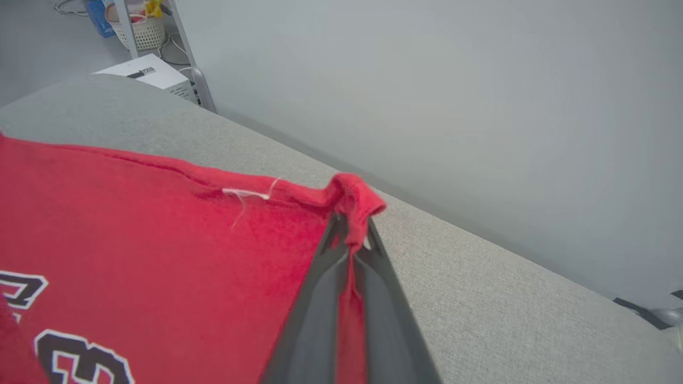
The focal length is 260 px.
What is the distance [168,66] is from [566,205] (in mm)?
1163

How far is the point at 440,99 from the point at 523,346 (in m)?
0.339

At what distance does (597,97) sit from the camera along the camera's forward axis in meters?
0.300

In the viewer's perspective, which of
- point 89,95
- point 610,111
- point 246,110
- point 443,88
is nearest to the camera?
point 610,111

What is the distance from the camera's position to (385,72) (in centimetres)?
43.1

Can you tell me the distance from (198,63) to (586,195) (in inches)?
36.04

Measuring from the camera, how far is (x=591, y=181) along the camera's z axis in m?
0.363

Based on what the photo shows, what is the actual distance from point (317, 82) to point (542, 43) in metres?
0.368

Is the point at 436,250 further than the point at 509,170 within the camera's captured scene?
No

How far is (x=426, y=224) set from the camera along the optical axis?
0.345m

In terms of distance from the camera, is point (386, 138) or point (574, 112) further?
point (386, 138)

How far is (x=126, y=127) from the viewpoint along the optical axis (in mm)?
390

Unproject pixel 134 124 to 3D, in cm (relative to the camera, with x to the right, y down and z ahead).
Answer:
(-31.7, -10.4, 39.6)

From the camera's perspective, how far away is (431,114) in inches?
17.21

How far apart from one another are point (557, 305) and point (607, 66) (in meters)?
0.276

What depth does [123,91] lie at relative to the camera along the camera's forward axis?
0.461 meters

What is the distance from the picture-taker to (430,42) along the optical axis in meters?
0.364

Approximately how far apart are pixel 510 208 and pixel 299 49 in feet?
1.613

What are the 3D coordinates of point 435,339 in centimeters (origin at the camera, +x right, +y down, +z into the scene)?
(9.1, 14.0, 24.5)

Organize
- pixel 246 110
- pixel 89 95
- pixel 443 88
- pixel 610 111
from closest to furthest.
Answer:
1. pixel 610 111
2. pixel 443 88
3. pixel 89 95
4. pixel 246 110

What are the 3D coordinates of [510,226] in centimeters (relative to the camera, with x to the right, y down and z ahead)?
(32.5, 6.7, 49.2)

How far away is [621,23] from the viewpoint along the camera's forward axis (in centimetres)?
24.7

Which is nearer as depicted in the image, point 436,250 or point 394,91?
point 436,250
